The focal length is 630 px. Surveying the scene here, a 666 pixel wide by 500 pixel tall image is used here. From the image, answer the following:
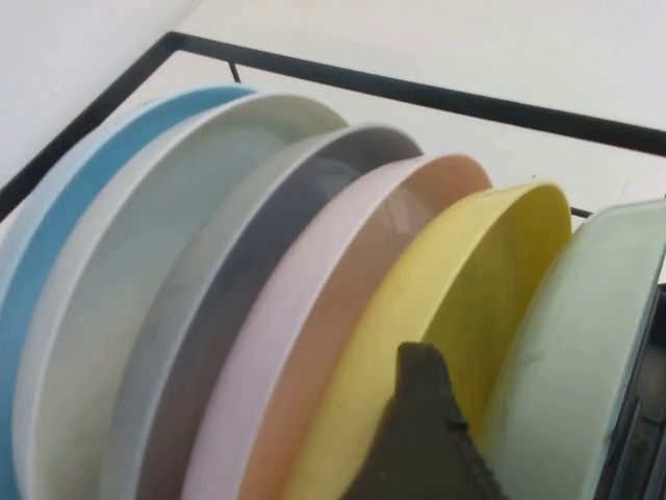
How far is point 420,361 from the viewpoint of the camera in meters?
0.10
